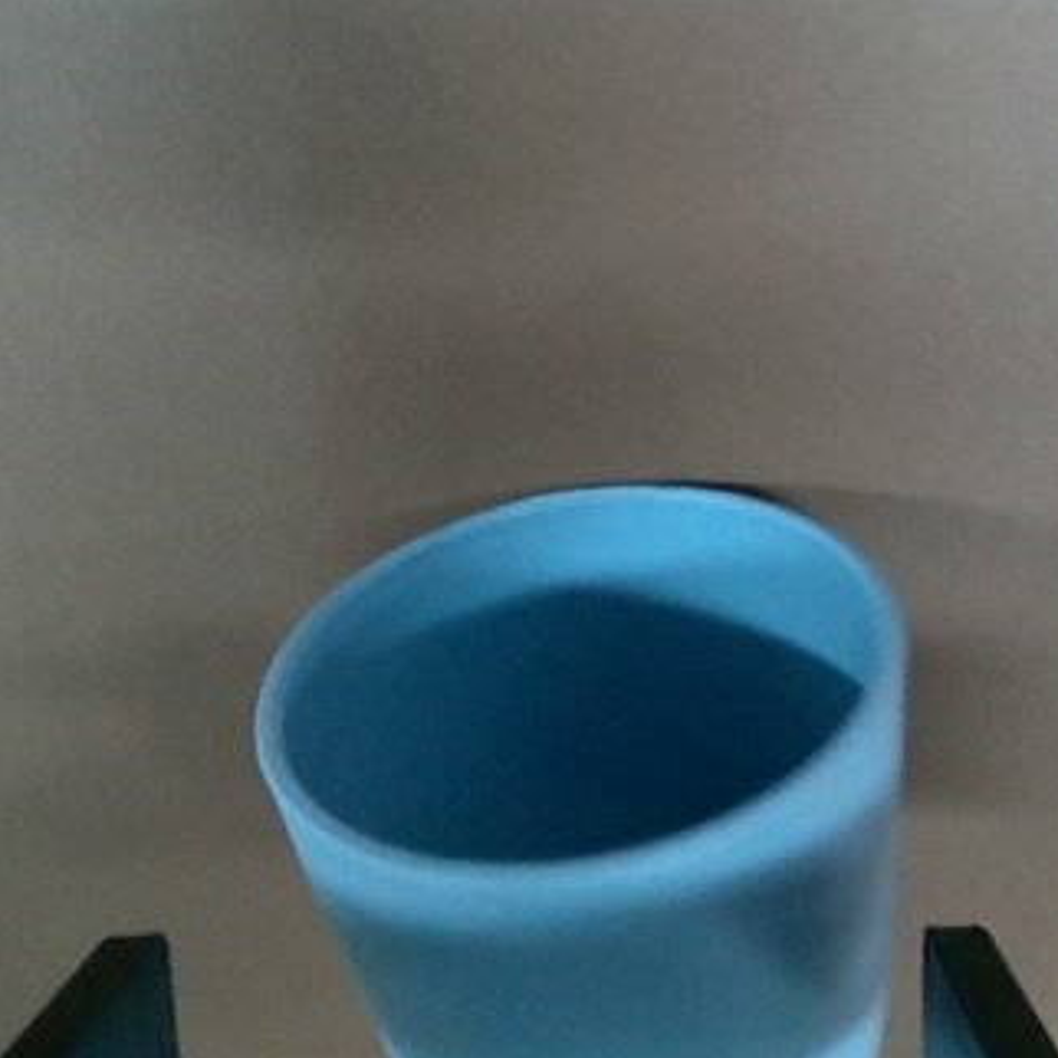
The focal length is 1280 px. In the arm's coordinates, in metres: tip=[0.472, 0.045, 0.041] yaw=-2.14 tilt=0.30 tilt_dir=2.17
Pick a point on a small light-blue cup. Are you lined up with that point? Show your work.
Small light-blue cup: pixel (579, 744)
Where the gripper would land: (552, 957)
Gap right in the picture ≈ -0.002 m
Gap up in the picture ≈ 0.006 m
Picture right, in the arm's axes = (cos(yaw), sin(yaw)) = (cos(-2.14), sin(-2.14)) = (-0.539, -0.842)
Picture up, in the arm's axes = (-sin(yaw), cos(yaw)) = (0.842, -0.539)
Move = gap right * picture right + gap up * picture up = -0.002 * (-0.539, -0.842) + 0.006 * (0.842, -0.539) = (0.006, -0.002) m
Target = tip + move = (0.472, 0.045) + (0.006, -0.002) = (0.478, 0.043) m
Length of the move = sqrt(0.006^2 + (-0.002)^2) = 0.006 m
Lined up (within 0.02 m)? 0.006 < 0.02, so yes
